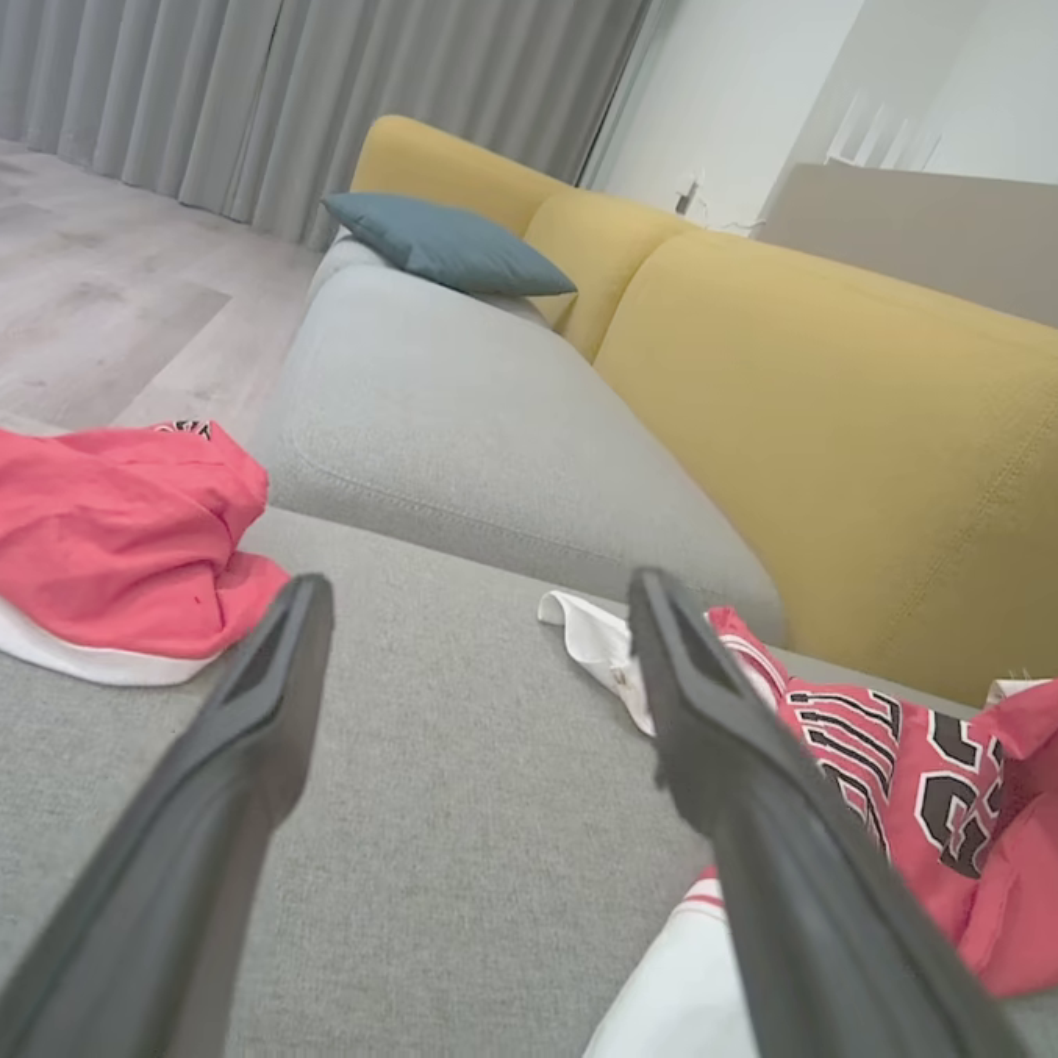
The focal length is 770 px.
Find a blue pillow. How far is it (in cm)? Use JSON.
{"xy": [446, 246], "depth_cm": 165.8}
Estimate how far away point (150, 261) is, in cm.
229.4
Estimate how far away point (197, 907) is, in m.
0.062
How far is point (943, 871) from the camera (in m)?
0.340
